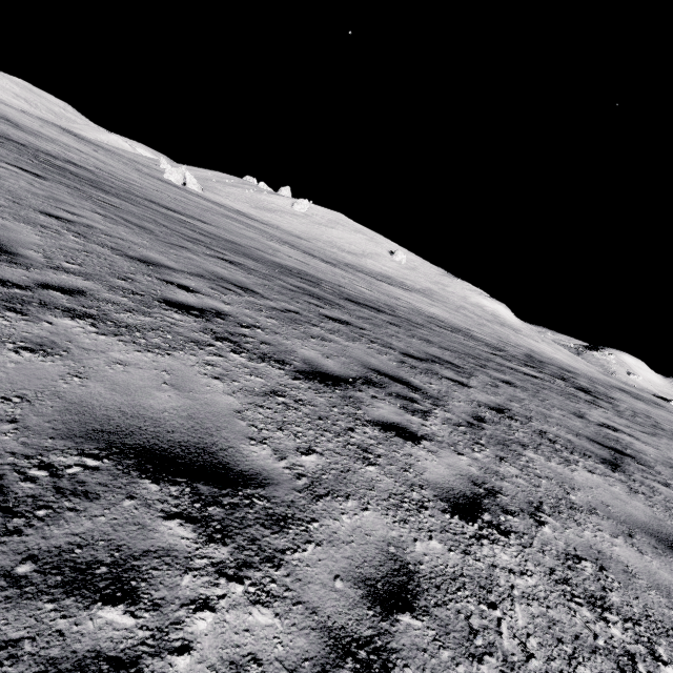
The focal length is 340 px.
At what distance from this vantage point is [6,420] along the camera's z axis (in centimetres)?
180

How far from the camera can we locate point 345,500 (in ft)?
7.63

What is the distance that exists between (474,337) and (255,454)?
896 inches

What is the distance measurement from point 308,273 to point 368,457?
46.3ft

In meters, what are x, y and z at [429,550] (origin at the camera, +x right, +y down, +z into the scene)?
(0.61, 1.40, 2.21)

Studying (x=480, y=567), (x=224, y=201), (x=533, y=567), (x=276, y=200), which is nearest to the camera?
(x=480, y=567)

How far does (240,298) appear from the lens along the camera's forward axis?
6402 mm

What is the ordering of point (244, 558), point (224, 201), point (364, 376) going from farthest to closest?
point (224, 201) → point (364, 376) → point (244, 558)

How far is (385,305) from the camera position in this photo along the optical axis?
57.4 ft

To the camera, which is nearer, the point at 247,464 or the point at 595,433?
the point at 247,464

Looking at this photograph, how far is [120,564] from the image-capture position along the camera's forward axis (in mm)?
1387

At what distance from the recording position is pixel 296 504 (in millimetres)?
2100

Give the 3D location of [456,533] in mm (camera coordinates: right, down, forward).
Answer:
(890, 1458, 2488)

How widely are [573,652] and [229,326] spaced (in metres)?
4.40

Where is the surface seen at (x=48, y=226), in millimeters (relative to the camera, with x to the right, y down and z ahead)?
(-4778, -1825, 5590)

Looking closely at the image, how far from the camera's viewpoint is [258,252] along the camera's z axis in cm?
1584

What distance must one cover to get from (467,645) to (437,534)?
0.72 meters

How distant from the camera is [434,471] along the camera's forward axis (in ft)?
10.6

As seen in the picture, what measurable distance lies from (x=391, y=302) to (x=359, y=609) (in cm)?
2027

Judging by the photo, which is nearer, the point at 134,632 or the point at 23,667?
the point at 23,667

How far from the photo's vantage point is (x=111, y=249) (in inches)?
231

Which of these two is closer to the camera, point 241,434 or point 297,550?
point 297,550

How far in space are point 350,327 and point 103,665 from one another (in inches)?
286
